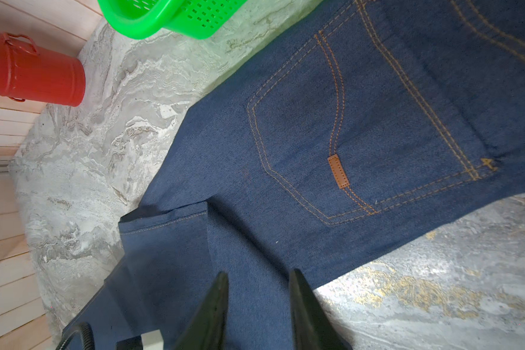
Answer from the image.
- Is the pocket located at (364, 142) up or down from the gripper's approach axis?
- Move the gripper up.
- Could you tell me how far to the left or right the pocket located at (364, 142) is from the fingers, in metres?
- From here, 0.093 m to the right.
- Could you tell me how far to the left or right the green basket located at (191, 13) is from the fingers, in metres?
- From here, 0.061 m to the left.
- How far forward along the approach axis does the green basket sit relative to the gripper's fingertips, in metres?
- Approximately 0.184 m.
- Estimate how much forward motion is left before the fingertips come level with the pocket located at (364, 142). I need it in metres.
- 0.096 m more.
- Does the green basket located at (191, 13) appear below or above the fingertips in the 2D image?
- The green basket located at (191, 13) appears above the fingertips in the 2D image.
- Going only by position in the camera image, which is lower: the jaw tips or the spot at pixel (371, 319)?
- The spot at pixel (371, 319) is lower in the camera image.
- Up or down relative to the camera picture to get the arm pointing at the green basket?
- Up from the camera's view.
